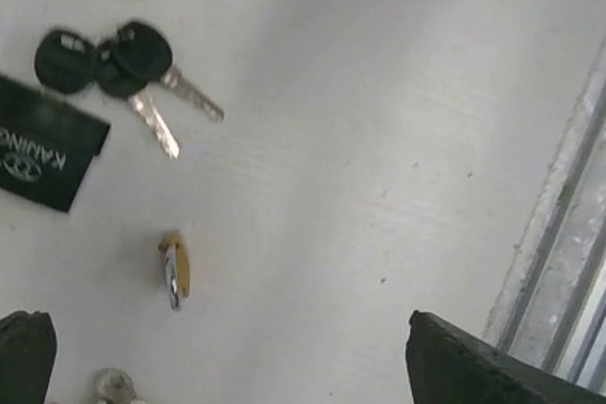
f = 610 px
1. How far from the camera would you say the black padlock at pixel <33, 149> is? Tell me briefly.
Roughly 27.3 centimeters.
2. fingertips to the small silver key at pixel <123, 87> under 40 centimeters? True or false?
true
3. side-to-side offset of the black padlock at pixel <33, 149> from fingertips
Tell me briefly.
It's 8.8 centimeters left.
